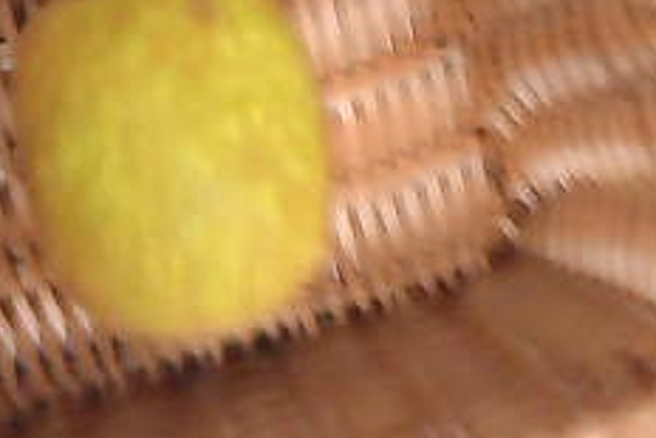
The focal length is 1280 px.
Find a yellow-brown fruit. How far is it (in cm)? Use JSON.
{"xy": [176, 145], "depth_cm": 22.3}
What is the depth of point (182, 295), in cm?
22.4
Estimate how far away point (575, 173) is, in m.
0.25
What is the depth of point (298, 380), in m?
0.26
